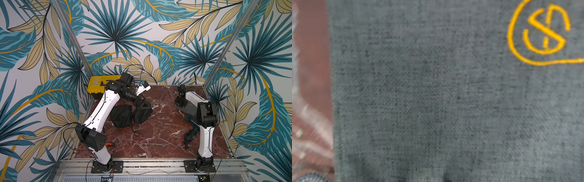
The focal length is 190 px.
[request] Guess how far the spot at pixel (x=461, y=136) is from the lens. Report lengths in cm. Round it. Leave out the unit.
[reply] 9
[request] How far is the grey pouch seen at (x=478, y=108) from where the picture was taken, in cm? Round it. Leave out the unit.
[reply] 9
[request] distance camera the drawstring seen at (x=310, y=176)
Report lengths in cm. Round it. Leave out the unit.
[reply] 10
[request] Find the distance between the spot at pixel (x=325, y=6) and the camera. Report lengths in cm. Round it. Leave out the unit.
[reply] 8
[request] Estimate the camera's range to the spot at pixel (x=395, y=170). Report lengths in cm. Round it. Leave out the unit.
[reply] 9
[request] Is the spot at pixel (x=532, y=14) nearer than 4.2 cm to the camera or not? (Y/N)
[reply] N
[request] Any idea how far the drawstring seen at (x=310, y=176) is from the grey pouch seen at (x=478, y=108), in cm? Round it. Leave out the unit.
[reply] 10
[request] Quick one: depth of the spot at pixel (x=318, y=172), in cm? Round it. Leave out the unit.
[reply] 10
